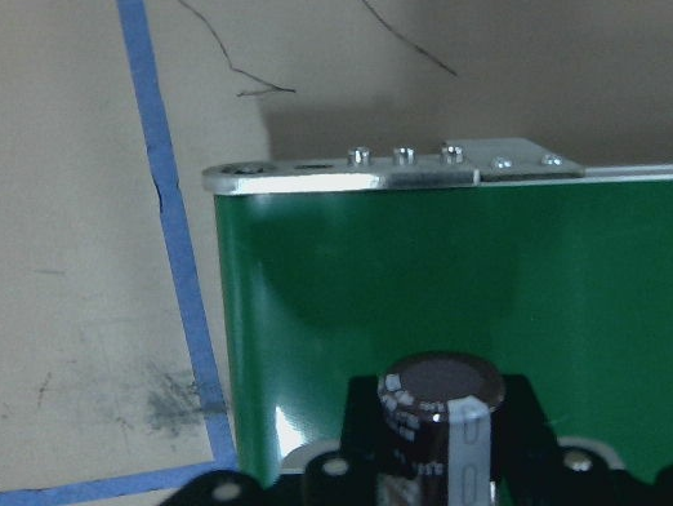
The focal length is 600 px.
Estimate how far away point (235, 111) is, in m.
0.238
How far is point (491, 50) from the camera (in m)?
0.240
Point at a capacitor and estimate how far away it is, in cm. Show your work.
Pixel: (440, 396)
Endpoints: (388, 429), (491, 429)
Size in pixels = 491 - 388 = 103 px
True size: about 2.1 cm
Depth = focal length * true size / size in pixels = 600 * 2.1 / 103 = 12.2 cm
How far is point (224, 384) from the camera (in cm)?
26.3
